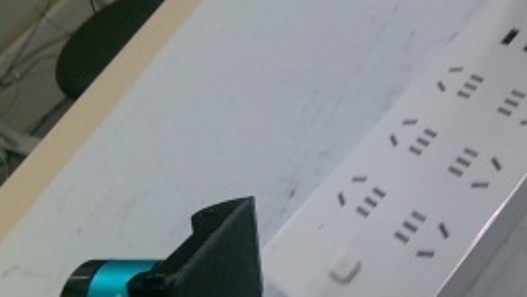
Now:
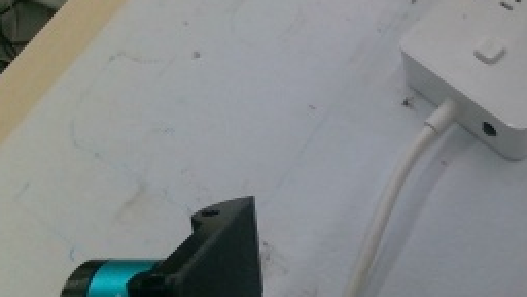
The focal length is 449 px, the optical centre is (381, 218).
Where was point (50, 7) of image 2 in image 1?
hidden
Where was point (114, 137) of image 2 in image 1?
out of view
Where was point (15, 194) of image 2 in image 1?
out of view
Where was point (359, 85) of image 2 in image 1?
hidden
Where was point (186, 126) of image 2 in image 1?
out of view
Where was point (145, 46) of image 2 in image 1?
[37, 259]
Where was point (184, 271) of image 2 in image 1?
on the gripper
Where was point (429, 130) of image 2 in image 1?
out of view
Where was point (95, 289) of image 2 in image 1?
on the gripper
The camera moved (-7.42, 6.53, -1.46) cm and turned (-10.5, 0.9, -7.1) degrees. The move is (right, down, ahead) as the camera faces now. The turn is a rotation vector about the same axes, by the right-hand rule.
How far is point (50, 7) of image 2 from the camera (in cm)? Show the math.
Match in image 1: hidden, so can't triangulate
Depth by eye ≈ 144.8 cm
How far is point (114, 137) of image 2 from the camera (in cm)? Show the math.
Match in image 1: out of view, so can't triangulate
Depth by eye ≈ 29.2 cm
